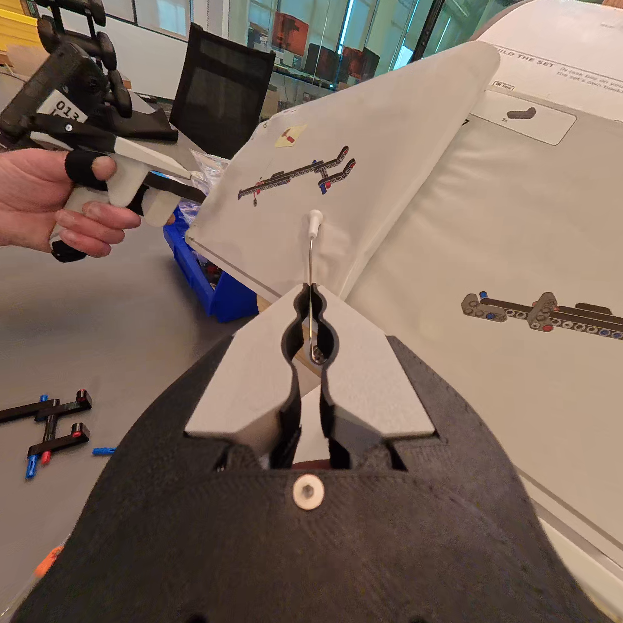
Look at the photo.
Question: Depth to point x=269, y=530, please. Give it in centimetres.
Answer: 4.5 cm

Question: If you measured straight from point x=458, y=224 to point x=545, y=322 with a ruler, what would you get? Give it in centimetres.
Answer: 6.8 cm

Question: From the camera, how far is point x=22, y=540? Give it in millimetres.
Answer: 184 mm

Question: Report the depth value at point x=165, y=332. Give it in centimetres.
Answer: 33.6 cm

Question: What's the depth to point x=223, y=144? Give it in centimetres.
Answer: 97.4 cm

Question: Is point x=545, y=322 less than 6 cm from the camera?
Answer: no

